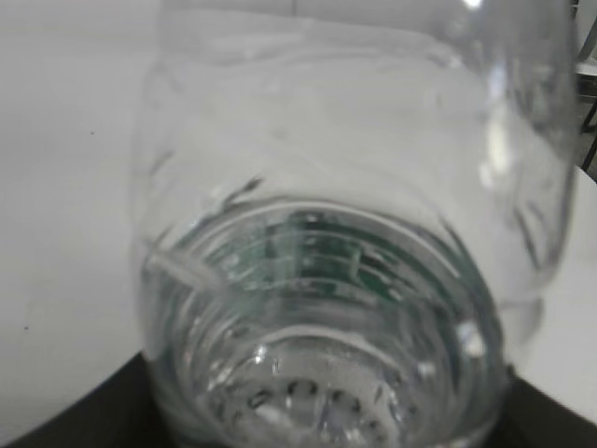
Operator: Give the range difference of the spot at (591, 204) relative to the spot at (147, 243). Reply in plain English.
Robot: From the camera, the spot at (591, 204) is more distant than the spot at (147, 243) by 54 millimetres.
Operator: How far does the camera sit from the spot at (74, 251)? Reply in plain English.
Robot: The distance from the camera to the spot at (74, 251) is 179 millimetres.
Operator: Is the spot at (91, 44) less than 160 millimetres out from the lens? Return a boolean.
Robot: false
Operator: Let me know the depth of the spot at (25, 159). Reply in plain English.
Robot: The estimated depth of the spot at (25, 159) from the camera is 223 millimetres.
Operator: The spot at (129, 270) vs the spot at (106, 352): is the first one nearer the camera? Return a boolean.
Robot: false
